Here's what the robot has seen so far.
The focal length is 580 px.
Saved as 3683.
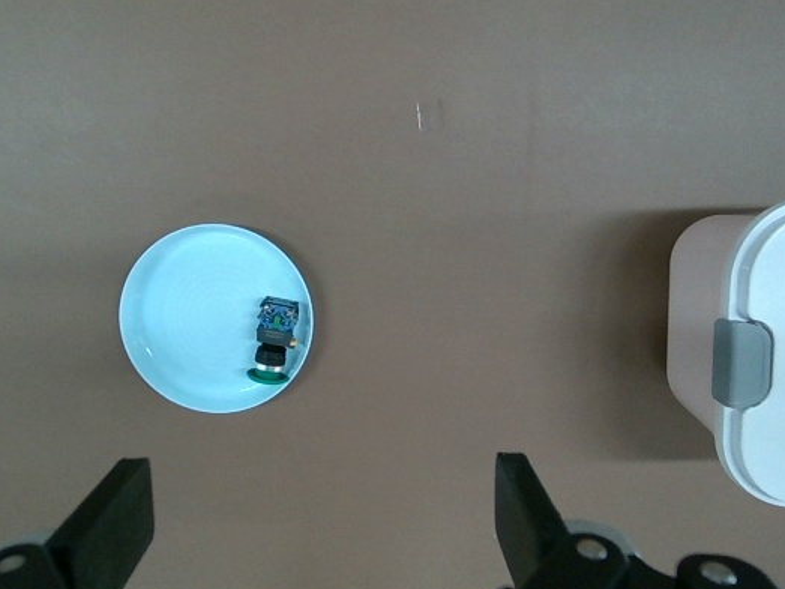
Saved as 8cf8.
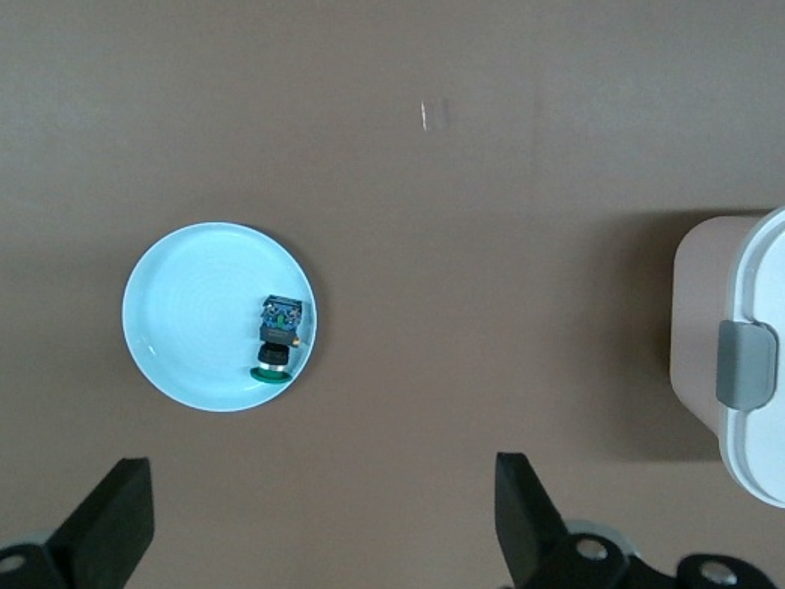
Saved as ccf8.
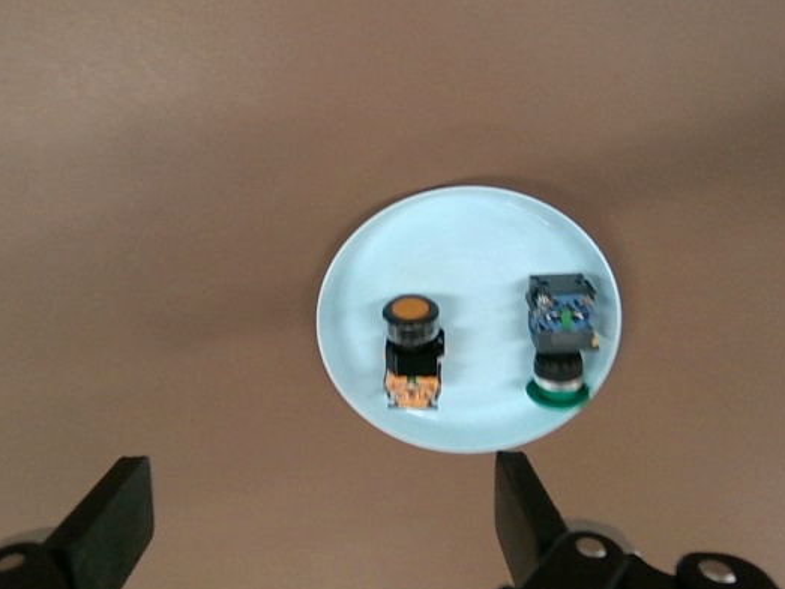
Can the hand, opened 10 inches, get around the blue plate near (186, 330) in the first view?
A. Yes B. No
A.
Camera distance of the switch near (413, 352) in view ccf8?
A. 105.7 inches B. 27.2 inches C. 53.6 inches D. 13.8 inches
D.
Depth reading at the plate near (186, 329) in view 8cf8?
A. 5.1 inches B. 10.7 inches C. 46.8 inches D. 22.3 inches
D.
